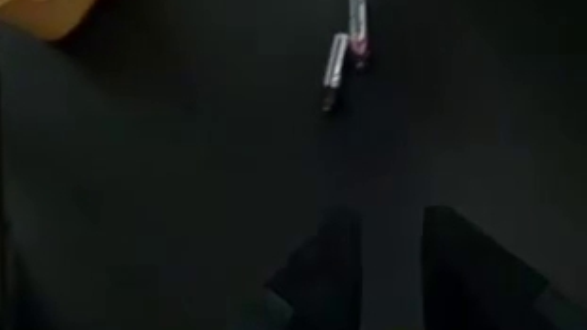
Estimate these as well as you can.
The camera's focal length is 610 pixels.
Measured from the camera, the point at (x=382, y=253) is 11in away.
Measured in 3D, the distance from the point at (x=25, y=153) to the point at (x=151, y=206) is 6in.
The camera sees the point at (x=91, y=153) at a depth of 16in.
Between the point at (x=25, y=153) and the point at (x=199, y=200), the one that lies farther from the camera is the point at (x=25, y=153).
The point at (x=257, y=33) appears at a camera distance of 15in.
